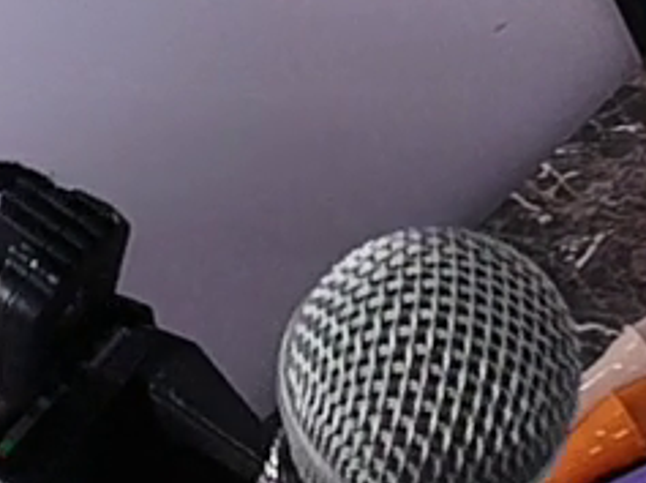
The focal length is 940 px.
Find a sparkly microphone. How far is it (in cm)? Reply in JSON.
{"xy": [429, 356], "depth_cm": 14.8}
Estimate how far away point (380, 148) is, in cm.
85.6
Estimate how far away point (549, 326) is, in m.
0.16
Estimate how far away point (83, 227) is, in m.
0.20
